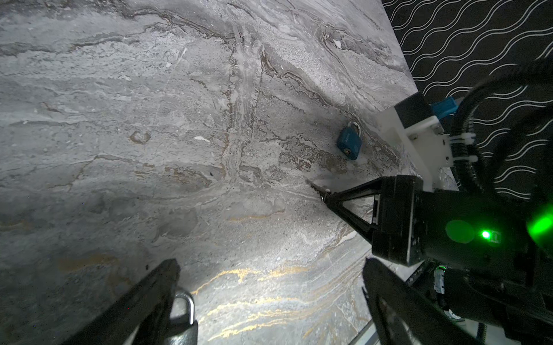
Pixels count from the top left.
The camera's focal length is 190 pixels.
If you edit the photo so the dark padlock at (x=187, y=328) and the blue padlock at (x=350, y=143) trade places, would the blue padlock at (x=350, y=143) then be on the right or left of the dark padlock at (x=187, y=328)?
left
Zoomed in at the bottom of this image and scrolling up, which of the dark padlock at (x=187, y=328) or the blue padlock at (x=350, y=143) comes into view first?
the dark padlock
Looking through the camera, which side of the blue padlock at (x=350, y=143) does the dark padlock at (x=187, y=328) sit on, left or right?
left
